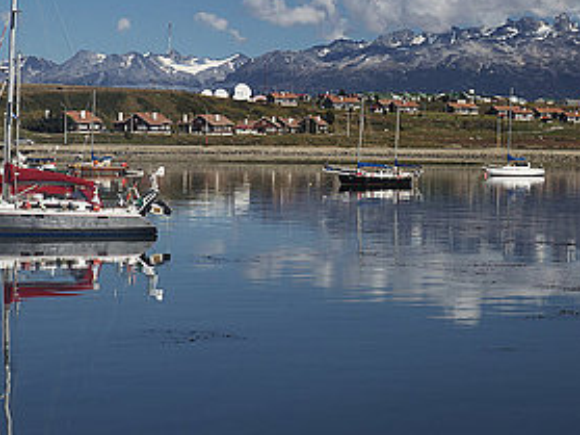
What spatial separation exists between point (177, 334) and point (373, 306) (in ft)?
26.6

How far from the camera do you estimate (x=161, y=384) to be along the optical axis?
28.3 m

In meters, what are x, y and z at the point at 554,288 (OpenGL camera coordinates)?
(10.17, -2.74, -45.45)

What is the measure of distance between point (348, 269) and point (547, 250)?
13461 mm

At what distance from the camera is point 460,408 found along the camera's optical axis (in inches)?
1005

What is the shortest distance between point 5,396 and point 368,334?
38.8 ft

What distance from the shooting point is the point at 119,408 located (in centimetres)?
2573

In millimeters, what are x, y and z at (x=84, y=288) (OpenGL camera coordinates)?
(-7567, -2599, -44910)

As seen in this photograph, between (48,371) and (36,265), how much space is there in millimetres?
22244

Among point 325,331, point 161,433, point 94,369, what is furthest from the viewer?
point 325,331

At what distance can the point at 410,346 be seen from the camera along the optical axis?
108 feet

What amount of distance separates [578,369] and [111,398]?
11.6 metres

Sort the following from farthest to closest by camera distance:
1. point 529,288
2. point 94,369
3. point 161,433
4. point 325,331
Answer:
point 529,288 > point 325,331 > point 94,369 > point 161,433

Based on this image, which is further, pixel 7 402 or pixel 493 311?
pixel 493 311

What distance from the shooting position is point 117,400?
26541 millimetres

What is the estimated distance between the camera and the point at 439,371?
29.5 meters

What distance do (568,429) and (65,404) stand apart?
10.7 m

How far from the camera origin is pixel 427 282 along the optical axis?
47197 millimetres

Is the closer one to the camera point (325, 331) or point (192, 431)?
point (192, 431)

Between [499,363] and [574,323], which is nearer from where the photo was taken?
[499,363]

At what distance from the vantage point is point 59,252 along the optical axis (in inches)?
2221

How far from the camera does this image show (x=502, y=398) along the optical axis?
26.6 metres

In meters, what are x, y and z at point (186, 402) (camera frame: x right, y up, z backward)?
(-2.24, -4.01, -26.33)
